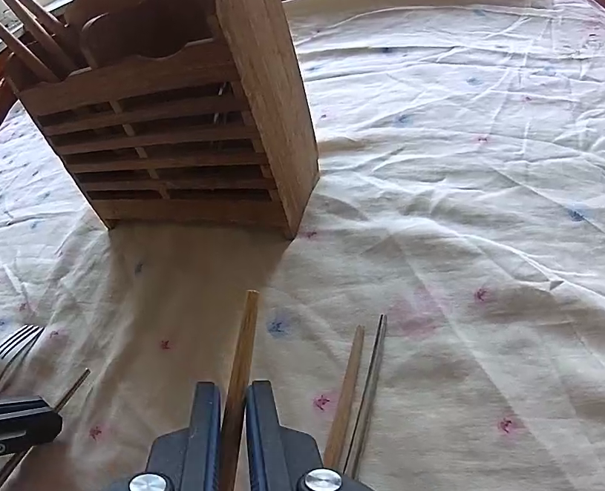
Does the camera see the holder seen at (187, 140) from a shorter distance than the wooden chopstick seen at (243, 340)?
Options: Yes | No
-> No
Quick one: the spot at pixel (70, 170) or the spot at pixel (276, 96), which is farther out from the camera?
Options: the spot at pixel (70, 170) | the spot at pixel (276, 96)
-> the spot at pixel (70, 170)
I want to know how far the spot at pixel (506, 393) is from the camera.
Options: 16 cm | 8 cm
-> 16 cm
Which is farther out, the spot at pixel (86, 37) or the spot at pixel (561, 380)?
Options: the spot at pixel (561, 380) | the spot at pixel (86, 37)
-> the spot at pixel (86, 37)
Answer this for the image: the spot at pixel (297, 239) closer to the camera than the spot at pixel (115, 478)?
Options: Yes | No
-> No
